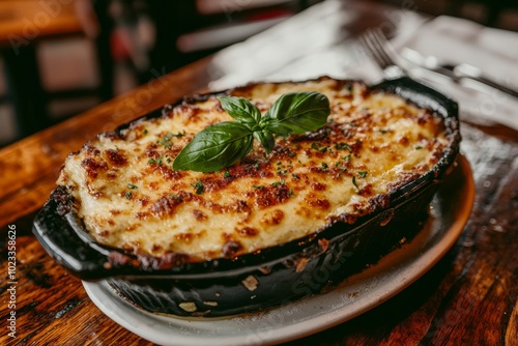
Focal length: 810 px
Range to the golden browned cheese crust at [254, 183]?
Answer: about 39.1 centimetres
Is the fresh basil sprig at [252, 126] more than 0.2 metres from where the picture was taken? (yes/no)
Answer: yes
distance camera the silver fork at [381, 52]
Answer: about 62.2 centimetres
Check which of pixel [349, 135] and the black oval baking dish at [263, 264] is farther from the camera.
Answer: pixel [349, 135]
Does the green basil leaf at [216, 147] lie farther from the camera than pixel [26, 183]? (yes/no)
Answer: no
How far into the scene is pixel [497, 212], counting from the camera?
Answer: about 46.4 centimetres
